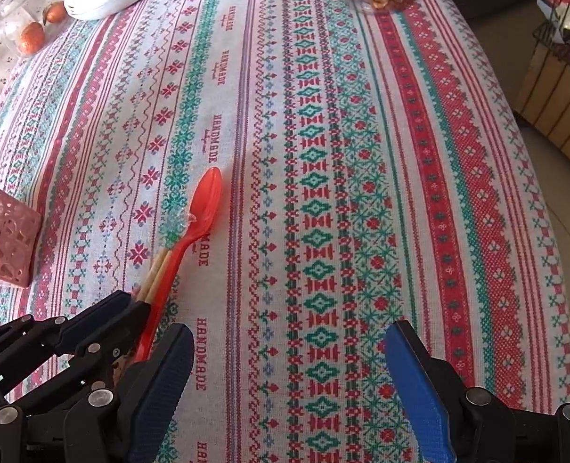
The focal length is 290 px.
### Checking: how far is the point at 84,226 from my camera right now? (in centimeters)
23.7 cm, roughly.

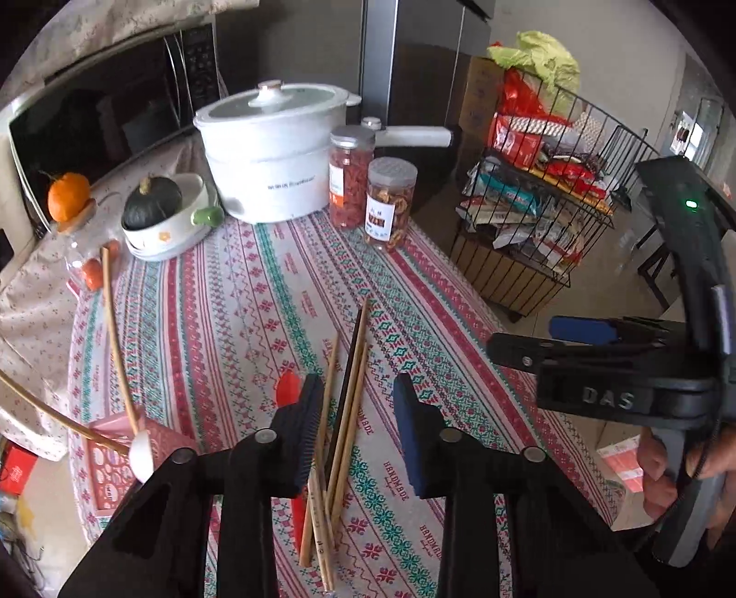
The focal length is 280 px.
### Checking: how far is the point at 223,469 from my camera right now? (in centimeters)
6.7 cm, roughly.

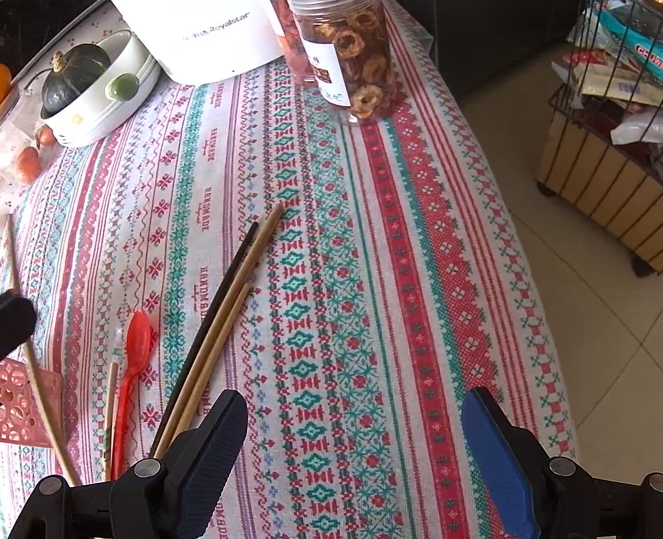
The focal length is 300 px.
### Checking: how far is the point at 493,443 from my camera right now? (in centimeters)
8.3 cm, roughly.

